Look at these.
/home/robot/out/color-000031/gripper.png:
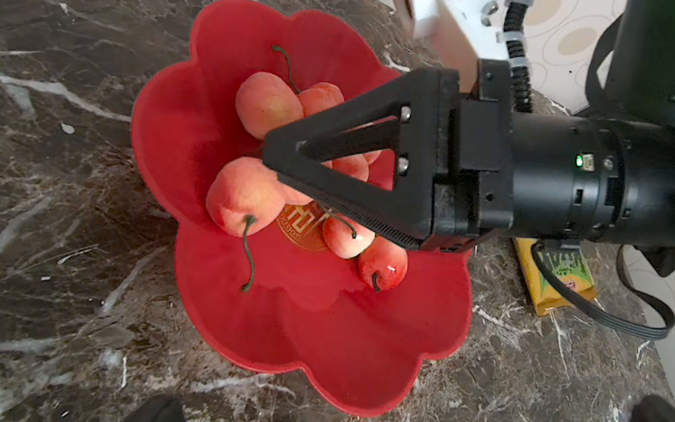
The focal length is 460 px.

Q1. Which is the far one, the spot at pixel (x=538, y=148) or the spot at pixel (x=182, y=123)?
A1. The spot at pixel (x=182, y=123)

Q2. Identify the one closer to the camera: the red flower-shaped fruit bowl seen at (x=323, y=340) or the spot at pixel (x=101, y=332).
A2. The spot at pixel (x=101, y=332)

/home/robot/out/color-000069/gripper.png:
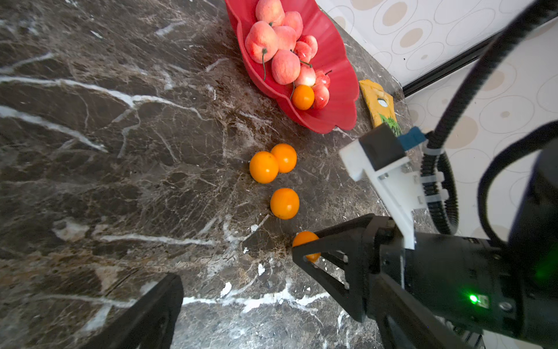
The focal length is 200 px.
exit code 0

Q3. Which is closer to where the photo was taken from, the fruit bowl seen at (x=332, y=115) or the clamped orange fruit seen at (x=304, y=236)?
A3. The clamped orange fruit

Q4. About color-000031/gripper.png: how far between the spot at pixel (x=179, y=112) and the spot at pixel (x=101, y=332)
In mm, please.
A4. 107 millimeters

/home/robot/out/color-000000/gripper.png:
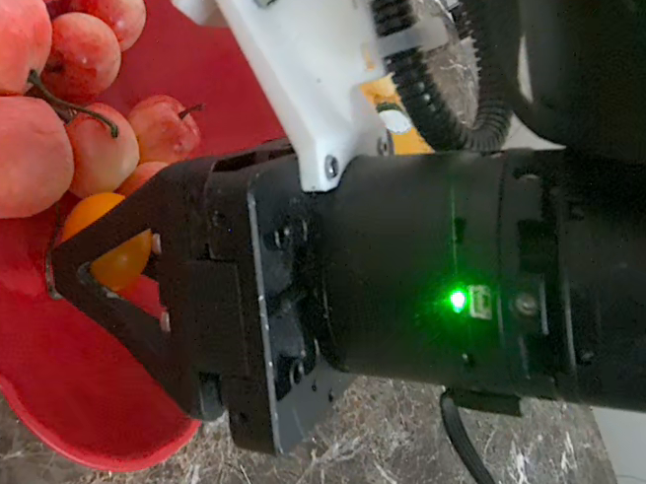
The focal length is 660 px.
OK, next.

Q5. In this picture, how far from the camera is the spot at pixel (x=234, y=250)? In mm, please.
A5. 156 millimeters

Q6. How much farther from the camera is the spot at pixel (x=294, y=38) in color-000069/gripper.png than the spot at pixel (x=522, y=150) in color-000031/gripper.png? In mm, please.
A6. 93 millimeters

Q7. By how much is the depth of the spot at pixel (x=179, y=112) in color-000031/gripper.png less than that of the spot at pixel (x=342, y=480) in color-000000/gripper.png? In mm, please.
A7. 106 millimeters

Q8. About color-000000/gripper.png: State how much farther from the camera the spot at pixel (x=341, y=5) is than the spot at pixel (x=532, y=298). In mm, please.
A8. 27 millimeters

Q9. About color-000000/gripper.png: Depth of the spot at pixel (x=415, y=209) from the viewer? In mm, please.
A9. 166 millimeters

